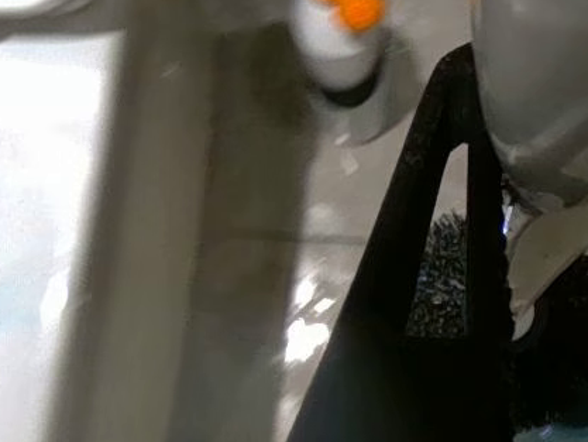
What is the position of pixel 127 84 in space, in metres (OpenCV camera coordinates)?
(-0.068, -0.058, 0.399)

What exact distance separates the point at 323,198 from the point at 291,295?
8.6 cm

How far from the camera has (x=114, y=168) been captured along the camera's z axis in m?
0.40

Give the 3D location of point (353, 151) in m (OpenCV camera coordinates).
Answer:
(0.052, -0.061, 0.801)

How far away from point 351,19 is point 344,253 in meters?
0.30

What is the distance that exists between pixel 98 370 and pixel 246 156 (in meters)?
0.43

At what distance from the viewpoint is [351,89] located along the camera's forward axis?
64.9cm

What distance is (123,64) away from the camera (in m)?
0.40

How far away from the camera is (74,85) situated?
39.5cm

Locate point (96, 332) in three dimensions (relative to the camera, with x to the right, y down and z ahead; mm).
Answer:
(-76, 43, 391)

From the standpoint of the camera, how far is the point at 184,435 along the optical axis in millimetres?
787

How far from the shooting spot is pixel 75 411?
1.265ft

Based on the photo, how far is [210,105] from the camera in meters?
0.80

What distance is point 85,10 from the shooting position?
0.40m

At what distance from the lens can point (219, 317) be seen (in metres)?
0.80
